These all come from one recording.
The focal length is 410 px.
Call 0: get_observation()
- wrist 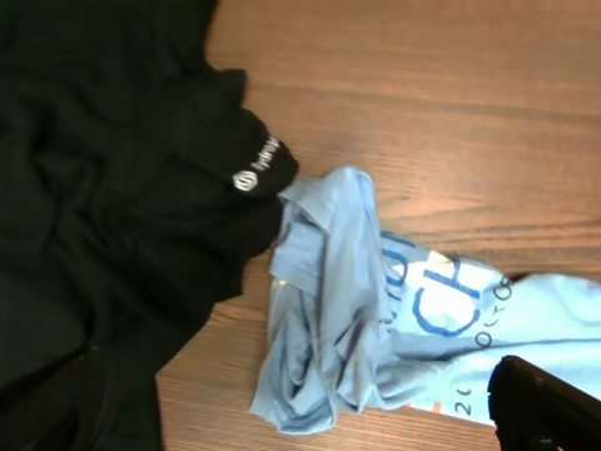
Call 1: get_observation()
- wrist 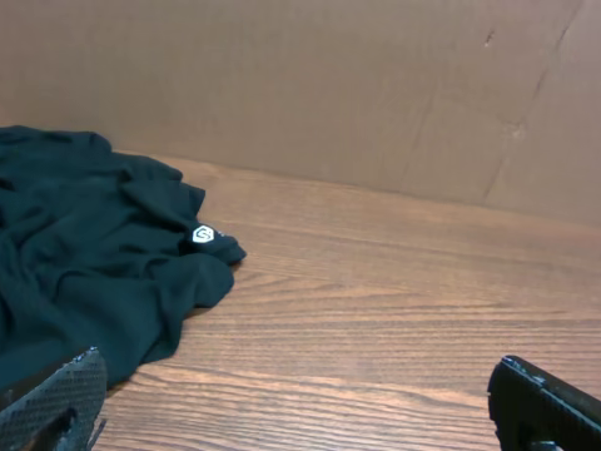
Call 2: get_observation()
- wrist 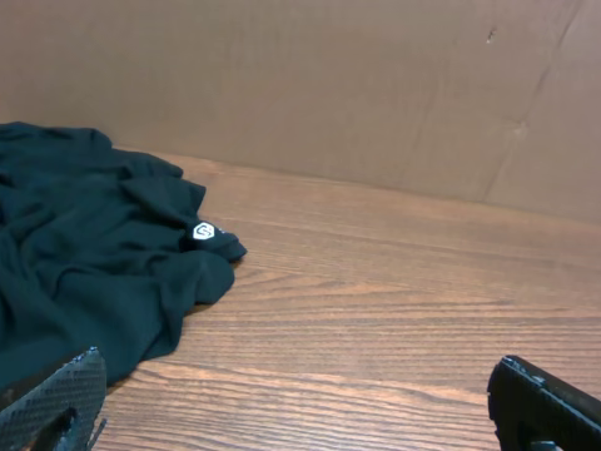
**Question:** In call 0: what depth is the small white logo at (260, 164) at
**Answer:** 34.9 centimetres

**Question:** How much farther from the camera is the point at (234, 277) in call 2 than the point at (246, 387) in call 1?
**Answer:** 8.1 centimetres

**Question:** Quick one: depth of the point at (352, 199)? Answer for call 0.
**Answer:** 34.3 centimetres

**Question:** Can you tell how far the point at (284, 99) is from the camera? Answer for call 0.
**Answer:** 38.3 centimetres

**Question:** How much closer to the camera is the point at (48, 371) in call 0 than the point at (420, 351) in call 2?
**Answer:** 26.9 centimetres

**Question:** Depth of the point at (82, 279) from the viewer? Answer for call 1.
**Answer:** 30.4 centimetres

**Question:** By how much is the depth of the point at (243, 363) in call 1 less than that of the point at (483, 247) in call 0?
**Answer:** 6.8 centimetres

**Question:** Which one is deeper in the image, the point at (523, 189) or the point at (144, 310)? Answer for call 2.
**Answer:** the point at (523, 189)

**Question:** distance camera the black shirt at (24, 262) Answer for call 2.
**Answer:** 29.9 centimetres

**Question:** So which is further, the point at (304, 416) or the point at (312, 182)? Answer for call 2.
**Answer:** the point at (312, 182)

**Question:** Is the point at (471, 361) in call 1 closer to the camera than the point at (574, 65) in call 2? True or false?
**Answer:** true

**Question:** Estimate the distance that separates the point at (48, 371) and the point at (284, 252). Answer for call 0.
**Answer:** 28.7 centimetres

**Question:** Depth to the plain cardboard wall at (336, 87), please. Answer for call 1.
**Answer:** 54.9 centimetres

